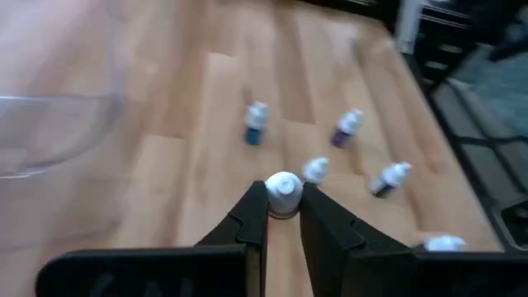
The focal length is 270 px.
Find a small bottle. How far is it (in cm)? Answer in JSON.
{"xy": [394, 173], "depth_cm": 24.3}
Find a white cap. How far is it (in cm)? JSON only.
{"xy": [283, 182], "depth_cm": 9.7}
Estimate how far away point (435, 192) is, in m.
0.289
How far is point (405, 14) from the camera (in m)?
0.466
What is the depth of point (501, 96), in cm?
202.5
